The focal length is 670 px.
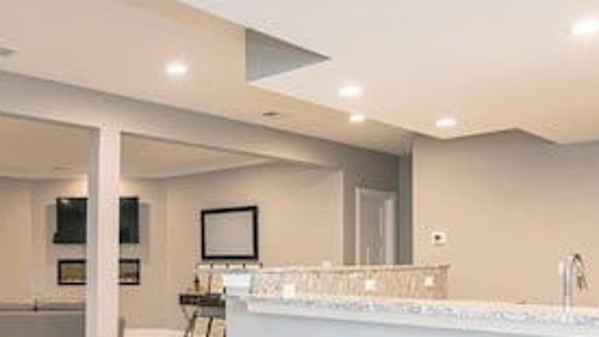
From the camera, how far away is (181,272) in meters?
9.58

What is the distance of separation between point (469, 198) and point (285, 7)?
14.4 ft

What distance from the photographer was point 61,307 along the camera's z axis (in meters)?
5.53

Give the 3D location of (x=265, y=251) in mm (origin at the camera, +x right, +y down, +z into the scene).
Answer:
(-470, 1105, 8906)

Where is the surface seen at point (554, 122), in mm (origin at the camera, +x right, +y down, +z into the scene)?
(1777, -294, 5306)

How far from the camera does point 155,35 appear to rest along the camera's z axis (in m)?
4.01

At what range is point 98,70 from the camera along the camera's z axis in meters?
4.61

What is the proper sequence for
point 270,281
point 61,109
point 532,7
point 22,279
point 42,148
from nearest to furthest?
1. point 532,7
2. point 270,281
3. point 61,109
4. point 42,148
5. point 22,279

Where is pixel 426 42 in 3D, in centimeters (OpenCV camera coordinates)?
(56, -56, 335)

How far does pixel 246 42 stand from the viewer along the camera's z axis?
4.09 metres

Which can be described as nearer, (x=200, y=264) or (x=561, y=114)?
(x=561, y=114)

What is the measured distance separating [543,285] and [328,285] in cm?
280

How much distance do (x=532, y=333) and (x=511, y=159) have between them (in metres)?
3.97

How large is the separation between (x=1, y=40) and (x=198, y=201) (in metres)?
5.92

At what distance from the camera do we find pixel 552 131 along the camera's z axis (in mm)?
5644

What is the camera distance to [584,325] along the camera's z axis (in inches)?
106

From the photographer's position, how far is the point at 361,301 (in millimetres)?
3370

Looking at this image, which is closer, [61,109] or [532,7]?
[532,7]

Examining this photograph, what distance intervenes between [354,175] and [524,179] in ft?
7.57

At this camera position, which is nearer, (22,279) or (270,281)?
(270,281)

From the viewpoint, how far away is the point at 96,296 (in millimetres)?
5052

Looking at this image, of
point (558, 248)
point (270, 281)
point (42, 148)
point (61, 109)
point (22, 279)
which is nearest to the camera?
point (270, 281)

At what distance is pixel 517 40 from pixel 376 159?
5.54m
